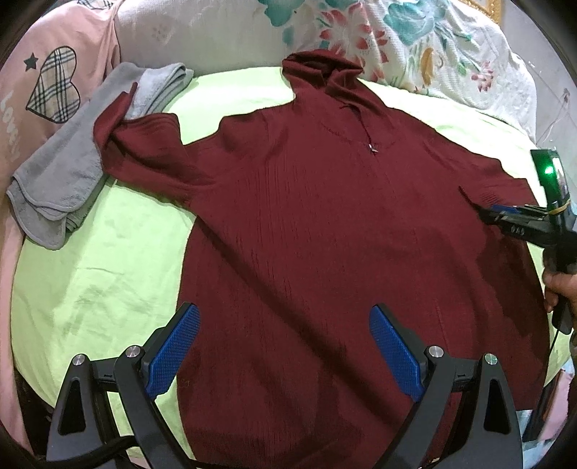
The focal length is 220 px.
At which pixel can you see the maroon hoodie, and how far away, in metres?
(307, 224), 0.238 metres

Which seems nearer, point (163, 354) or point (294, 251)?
point (163, 354)

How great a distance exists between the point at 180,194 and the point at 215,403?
0.799 ft

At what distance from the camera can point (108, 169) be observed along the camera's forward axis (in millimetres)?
271

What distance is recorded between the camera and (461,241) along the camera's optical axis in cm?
22.9

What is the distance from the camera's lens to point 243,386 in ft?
0.537

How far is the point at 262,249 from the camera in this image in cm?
22.0

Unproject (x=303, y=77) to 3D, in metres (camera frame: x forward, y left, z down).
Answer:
(0.372, -0.040, -0.347)

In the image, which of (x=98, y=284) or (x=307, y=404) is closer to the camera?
(x=307, y=404)

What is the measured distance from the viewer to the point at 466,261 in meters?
0.215

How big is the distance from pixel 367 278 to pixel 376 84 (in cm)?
50.2

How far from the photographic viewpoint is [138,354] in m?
0.066

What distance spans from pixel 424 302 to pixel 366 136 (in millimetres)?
271

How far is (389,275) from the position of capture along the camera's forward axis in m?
0.209

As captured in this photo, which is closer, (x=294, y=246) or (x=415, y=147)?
(x=294, y=246)

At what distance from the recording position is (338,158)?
0.291 m

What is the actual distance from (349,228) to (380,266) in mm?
53

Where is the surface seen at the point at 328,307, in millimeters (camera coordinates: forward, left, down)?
(194, -40, 59)
